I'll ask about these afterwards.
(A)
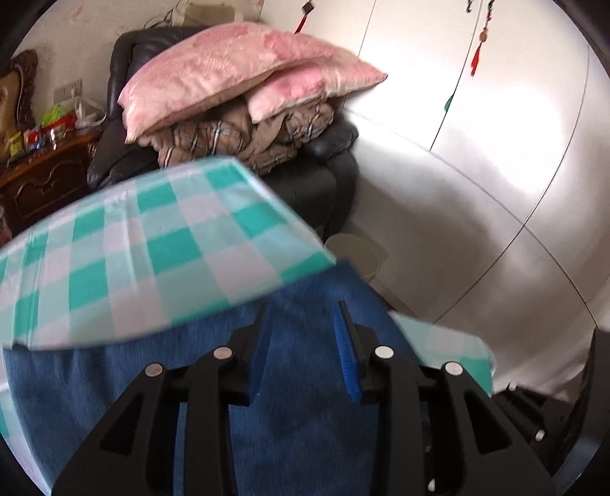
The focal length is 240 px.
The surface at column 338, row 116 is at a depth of 78 cm.
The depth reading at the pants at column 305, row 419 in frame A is 11 cm.
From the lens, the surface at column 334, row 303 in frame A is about 15 cm away.
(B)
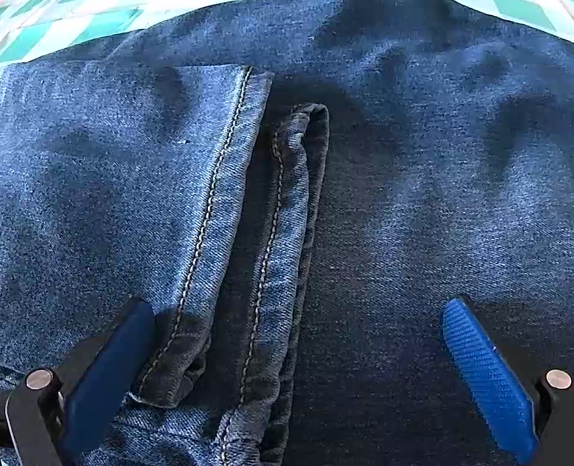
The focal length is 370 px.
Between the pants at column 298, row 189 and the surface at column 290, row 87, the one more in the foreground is the pants at column 298, row 189.
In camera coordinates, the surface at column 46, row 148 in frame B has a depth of 15 cm.
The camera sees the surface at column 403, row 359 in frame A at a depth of 7 cm.
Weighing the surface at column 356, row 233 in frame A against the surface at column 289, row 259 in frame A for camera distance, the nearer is the surface at column 289, row 259 in frame A.
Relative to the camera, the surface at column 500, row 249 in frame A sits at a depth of 56 cm.
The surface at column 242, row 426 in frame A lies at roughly 10 cm from the camera.
